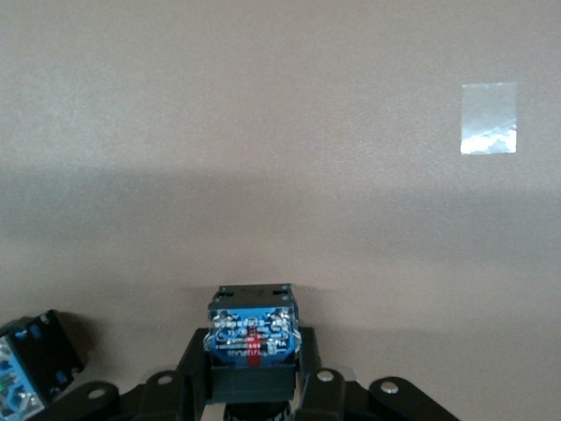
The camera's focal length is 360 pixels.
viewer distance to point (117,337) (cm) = 16.3
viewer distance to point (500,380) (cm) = 16.6
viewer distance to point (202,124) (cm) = 15.3
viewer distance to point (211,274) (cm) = 16.0
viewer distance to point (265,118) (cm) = 15.2
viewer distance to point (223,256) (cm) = 15.9
